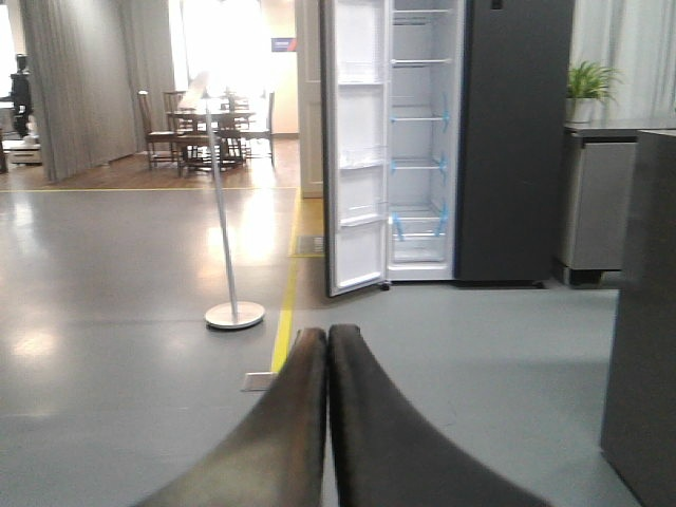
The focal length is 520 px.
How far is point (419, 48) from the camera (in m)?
2.979
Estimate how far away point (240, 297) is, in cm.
267.1
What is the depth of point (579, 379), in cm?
186.9
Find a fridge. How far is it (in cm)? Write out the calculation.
Pixel: (445, 90)
Endpoints: (323, 147), (560, 147)
Apparent size = 560 - 323 = 237 px
Actual size ≈ 116.8 cm
Depth = focal length * actual size / apparent size = 520 * 116.8 / 237 = 256.3 cm
